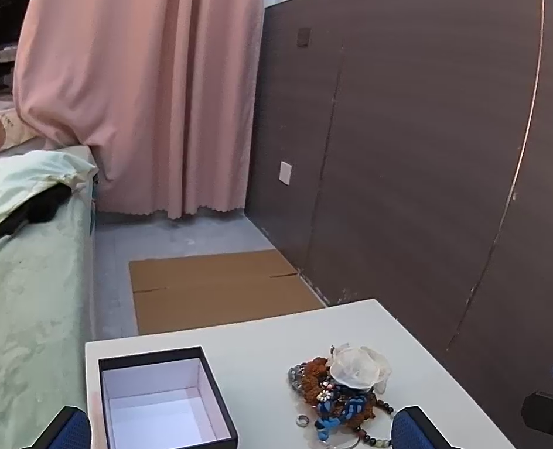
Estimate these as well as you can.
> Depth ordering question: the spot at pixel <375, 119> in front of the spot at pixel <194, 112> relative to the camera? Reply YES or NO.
YES
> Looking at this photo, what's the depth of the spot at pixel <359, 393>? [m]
0.34 metres
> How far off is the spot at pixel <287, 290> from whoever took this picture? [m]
1.39 metres
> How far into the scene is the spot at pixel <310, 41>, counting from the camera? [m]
1.34 metres
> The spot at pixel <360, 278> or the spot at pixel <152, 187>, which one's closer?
the spot at pixel <360, 278>
